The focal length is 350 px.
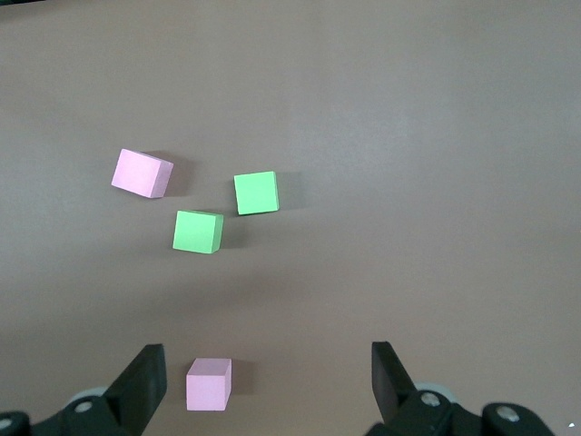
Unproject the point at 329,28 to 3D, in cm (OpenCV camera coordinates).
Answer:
(6.1, -30.9, 56.6)

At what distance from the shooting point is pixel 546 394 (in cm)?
61.7

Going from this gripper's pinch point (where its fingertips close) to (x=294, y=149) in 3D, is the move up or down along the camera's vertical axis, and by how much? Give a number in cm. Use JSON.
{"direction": "up", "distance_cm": 17.6}

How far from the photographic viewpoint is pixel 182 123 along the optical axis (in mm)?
583

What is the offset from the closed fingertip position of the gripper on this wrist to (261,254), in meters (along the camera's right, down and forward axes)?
(-0.042, 0.001, 0.438)

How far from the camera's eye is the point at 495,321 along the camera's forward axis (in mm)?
607

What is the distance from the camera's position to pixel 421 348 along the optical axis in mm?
613

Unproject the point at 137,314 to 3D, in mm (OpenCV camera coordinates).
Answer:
(-272, 167, 612)

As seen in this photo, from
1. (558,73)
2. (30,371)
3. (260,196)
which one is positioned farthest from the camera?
(30,371)

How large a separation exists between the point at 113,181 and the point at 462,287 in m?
0.595

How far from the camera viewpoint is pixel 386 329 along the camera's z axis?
610mm

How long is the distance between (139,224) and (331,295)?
352 millimetres

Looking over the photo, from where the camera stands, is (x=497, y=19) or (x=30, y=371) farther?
(x=30, y=371)

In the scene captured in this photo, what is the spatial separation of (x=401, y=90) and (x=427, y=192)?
17.3 centimetres

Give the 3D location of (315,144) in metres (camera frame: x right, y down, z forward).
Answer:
(0.038, -0.124, 0.583)

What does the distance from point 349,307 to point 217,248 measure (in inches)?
9.70

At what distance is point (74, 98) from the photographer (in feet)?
1.903

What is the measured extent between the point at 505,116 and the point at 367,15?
0.280 metres

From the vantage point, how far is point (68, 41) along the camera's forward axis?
0.572 metres

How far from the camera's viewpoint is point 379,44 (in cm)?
56.8

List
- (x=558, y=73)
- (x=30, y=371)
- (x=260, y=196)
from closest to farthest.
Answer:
(x=260, y=196)
(x=558, y=73)
(x=30, y=371)

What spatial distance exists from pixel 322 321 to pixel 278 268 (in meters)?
0.121

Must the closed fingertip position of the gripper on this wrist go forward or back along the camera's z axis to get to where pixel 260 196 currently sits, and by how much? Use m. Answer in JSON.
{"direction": "forward", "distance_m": 0.365}

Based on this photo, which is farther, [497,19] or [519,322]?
[519,322]

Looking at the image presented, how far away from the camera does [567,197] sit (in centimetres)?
58.5

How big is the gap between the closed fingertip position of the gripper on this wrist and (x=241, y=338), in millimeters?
481
